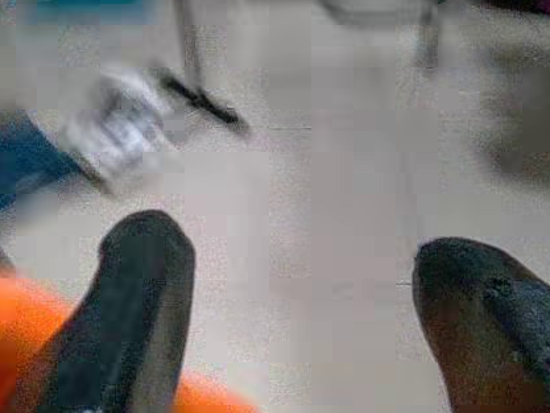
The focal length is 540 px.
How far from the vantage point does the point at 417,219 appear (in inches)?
40.36

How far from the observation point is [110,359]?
0.060 meters

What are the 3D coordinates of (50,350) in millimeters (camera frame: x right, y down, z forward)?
(-27, 18, 64)

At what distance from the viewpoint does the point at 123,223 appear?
0.093 m

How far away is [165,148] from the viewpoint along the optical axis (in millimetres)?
1193

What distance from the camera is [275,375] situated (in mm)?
853

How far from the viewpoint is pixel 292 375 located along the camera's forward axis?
2.790 ft

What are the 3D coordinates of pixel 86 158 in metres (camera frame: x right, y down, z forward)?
(-0.417, -0.104, 1.164)

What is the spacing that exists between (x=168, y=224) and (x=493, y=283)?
0.054 metres

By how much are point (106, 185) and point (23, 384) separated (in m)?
1.109

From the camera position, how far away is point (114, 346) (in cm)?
6.2

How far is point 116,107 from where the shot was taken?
120.6 cm

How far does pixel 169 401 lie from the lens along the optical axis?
7.3 centimetres

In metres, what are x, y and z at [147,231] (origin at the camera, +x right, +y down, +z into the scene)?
(-0.021, 0.004, 0.087)
